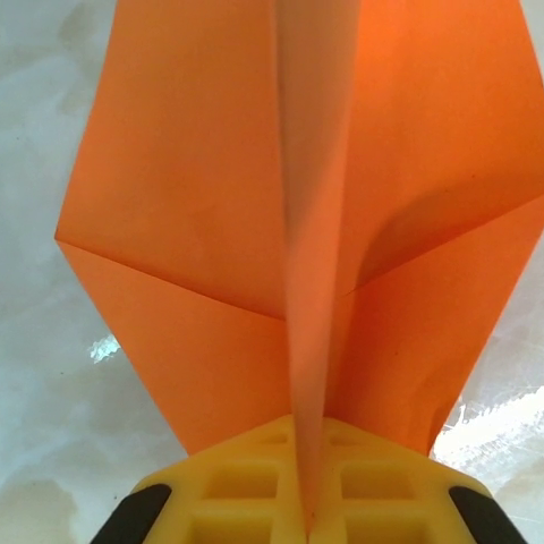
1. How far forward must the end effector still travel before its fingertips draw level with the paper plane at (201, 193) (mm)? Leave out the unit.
13
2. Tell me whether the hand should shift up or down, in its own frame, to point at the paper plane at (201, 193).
up
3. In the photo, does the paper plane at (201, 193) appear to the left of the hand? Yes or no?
Yes.
